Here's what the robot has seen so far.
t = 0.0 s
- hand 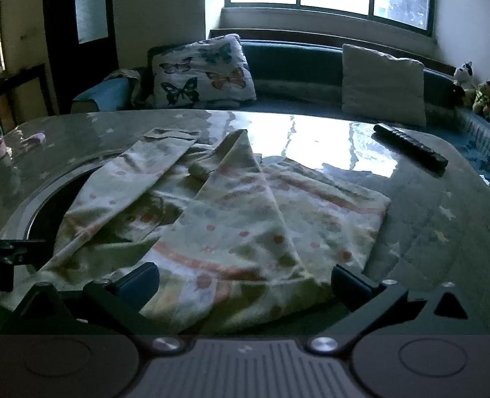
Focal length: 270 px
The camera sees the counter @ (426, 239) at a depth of 25 cm.
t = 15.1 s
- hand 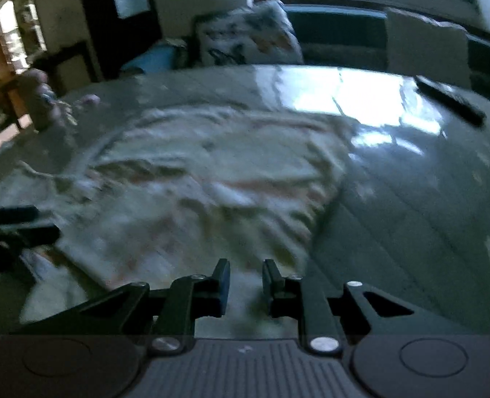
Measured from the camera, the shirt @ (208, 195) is 26 cm away.
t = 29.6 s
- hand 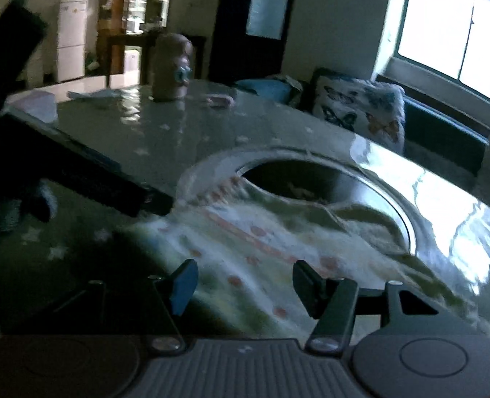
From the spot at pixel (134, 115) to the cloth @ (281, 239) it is 39 cm.
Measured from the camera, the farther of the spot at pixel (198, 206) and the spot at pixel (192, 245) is the spot at pixel (198, 206).
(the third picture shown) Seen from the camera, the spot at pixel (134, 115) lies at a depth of 46 cm.
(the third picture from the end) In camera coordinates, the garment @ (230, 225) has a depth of 26 cm.
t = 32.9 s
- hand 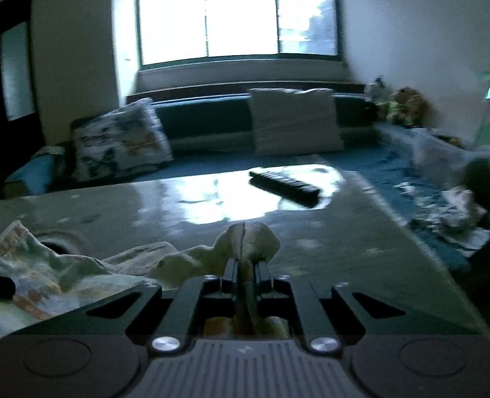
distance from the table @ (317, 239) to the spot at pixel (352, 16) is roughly 264 cm
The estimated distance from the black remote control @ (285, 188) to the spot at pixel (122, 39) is 212 cm.
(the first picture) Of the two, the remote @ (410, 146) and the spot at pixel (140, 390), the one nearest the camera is the spot at pixel (140, 390).
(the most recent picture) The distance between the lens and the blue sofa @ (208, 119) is 180 cm.
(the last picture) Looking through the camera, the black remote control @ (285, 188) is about 49 cm away.
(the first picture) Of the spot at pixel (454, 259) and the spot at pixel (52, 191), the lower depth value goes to the spot at pixel (454, 259).
